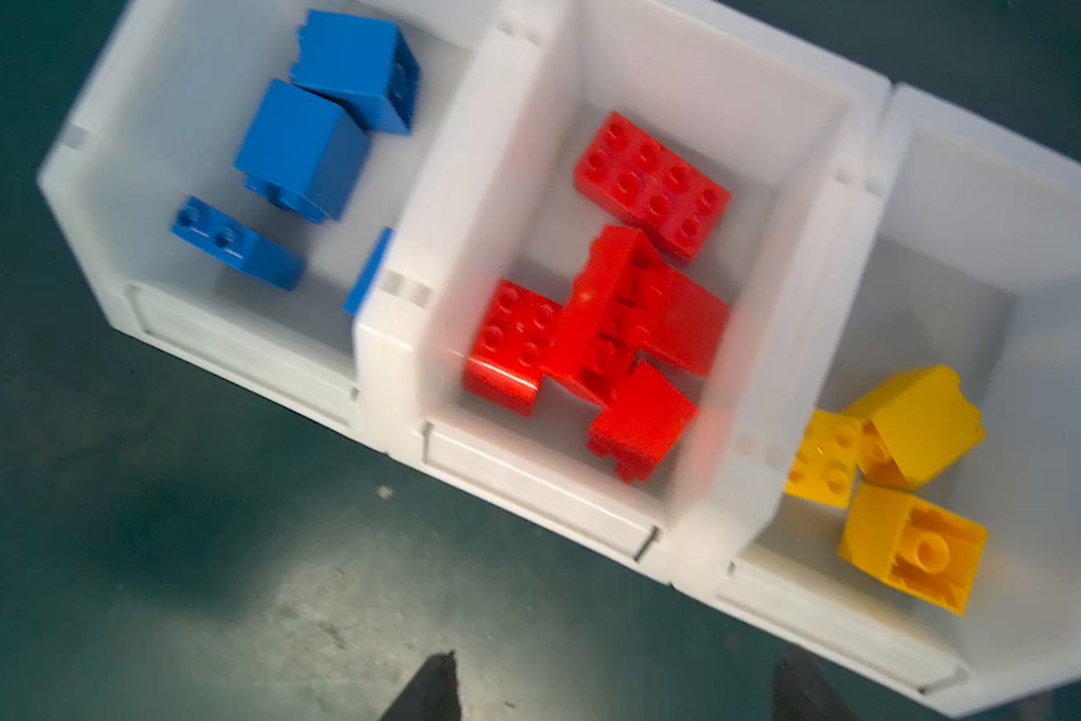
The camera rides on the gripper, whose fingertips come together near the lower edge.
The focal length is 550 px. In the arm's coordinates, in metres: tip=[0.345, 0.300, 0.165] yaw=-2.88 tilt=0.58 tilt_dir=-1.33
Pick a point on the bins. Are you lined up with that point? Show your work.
Bins: at (538, 497)
Where the gripper would land: (591, 553)
Error right in the image: about -0.021 m
Error up in the image: about 0.020 m
Image right, in the arm's axes = (cos(yaw), sin(yaw)) = (cos(-2.88), sin(-2.88)) = (-0.966, -0.259)
Image up, in the arm's axes = (-sin(yaw), cos(yaw)) = (0.259, -0.966)
Move = error right * image right + error up * image up = -0.021 * (-0.966, -0.259) + 0.020 * (0.259, -0.966) = (0.025, -0.014) m
Target = tip + move = (0.345, 0.300) + (0.025, -0.014) = (0.370, 0.286) m
Distance to move = sqrt(0.025^2 + (-0.014)^2) = 0.029 m
Lined up (within 0.02 m)? 0.029 >= 0.02, so no
